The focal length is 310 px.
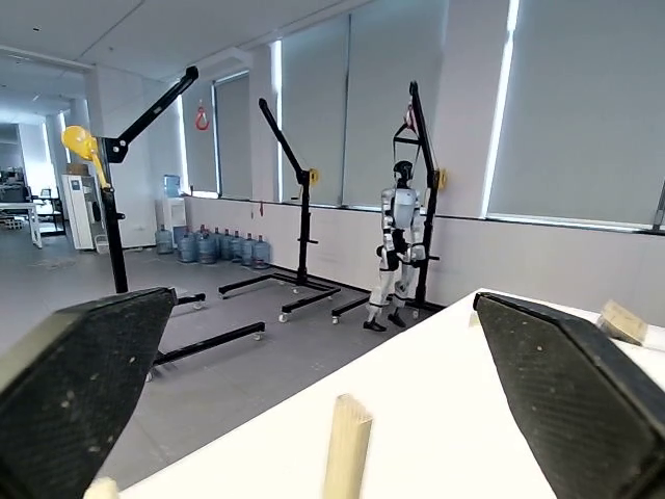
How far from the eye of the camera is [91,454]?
0.06m

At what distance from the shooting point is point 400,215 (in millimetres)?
2051

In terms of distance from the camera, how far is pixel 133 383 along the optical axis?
0.08 meters

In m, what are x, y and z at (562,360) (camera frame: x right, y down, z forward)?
(0.046, 0.018, 0.063)

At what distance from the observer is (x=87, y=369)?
0.06 meters

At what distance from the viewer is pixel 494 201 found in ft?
7.77

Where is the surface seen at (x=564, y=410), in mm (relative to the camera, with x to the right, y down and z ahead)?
(46, 28, 63)

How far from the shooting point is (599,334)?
2.54 inches

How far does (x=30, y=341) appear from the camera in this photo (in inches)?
2.23

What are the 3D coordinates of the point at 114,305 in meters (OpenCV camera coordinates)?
(-0.050, 0.007, 0.072)

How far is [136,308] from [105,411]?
2.3cm

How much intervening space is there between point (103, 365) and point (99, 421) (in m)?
0.01

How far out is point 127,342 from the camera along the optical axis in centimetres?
7.6

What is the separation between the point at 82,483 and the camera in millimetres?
62

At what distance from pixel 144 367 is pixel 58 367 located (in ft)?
0.10

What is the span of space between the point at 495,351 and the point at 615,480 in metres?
0.04
